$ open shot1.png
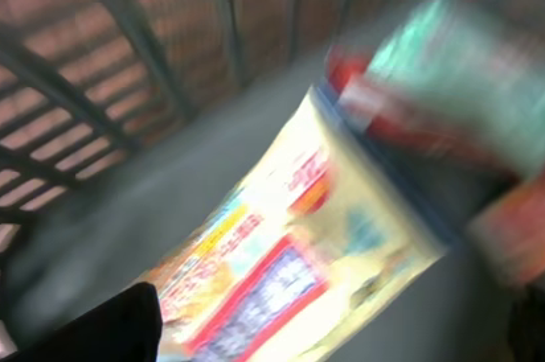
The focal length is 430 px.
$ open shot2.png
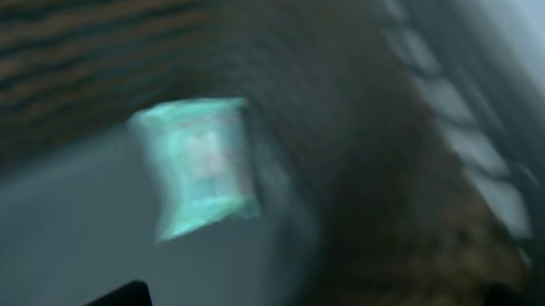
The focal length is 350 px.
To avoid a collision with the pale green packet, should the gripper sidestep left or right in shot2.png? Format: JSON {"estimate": "right"}
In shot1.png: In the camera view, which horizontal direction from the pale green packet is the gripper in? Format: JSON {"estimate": "left"}
